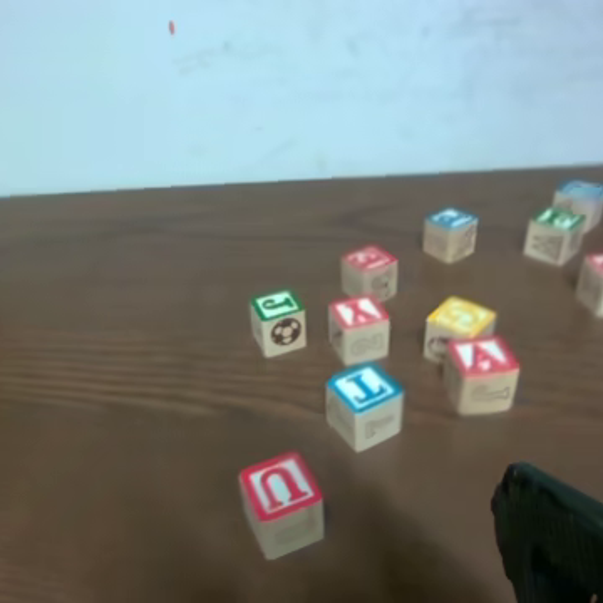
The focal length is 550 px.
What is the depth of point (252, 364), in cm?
36.2
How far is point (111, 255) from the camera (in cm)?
51.6
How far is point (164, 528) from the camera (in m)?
0.269
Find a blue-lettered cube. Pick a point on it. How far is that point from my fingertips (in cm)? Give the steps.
Where the fingertips would meet: at (223, 494), depth ≈ 9.5 cm
Blue-lettered cube: at (449, 235), depth ≈ 41.3 cm
Forward = object depth − fingertip depth = 41.3 − 9.5 = 31.8 cm
Right of the fingertips ≈ 16.9 cm
Down from the fingertips ≈ -8.4 cm
Distance = √(forward² + right² + down²) = √(31.8² + 16.9² + (-8.4)²) = 37.0 cm
